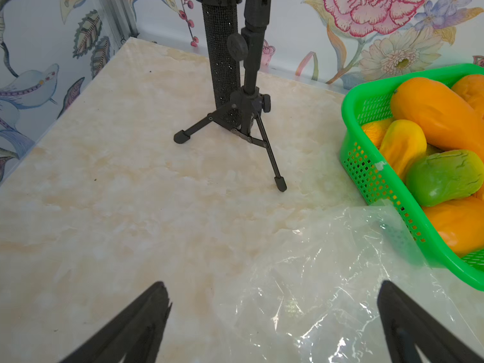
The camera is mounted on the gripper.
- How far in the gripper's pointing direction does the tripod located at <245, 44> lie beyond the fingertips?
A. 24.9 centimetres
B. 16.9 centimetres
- B
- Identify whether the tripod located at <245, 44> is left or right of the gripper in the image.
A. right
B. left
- B
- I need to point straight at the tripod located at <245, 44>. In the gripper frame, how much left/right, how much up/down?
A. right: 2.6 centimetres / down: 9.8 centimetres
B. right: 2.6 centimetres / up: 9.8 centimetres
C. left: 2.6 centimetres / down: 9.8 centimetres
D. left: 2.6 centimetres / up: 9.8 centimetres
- D
